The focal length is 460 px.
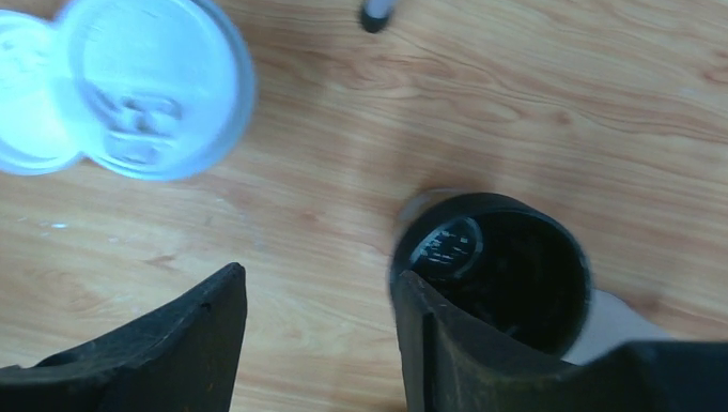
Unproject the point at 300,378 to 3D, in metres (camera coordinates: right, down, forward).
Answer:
(-0.049, 0.132, 0.346)

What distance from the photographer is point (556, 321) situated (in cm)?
22.1

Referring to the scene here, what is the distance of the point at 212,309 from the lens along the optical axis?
100mm

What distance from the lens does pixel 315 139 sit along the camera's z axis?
308 millimetres

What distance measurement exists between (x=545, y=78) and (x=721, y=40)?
11.5 cm

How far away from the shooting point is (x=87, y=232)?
311 millimetres

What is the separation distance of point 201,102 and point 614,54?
0.265 m

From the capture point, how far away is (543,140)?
319 millimetres

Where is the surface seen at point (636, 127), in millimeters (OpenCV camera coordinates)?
(185, -53, 322)

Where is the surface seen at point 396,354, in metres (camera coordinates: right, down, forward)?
(0.024, 0.113, 0.347)

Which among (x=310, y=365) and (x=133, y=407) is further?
(x=310, y=365)

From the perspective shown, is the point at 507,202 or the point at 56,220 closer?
the point at 507,202

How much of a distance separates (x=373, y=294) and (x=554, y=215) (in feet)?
0.459

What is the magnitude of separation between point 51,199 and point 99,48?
0.168 meters

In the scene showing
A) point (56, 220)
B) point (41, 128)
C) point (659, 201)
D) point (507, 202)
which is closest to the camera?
point (507, 202)

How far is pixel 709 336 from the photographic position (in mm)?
361

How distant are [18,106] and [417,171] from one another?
0.835ft

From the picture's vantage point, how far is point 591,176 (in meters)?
0.327

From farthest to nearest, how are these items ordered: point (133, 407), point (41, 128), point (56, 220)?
1. point (56, 220)
2. point (41, 128)
3. point (133, 407)

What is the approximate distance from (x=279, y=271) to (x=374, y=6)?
0.184 m

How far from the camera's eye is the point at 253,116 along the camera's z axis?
302 mm

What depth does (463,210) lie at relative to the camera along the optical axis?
206 millimetres

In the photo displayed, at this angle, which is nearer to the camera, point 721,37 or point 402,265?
point 402,265
